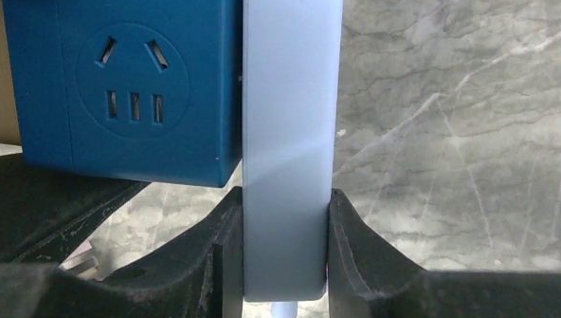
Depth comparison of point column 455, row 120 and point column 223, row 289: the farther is point column 455, row 120.
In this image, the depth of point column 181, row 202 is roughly 0.241 m.
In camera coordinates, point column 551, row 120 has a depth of 0.156 m.
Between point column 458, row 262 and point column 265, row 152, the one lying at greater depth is point column 458, row 262.
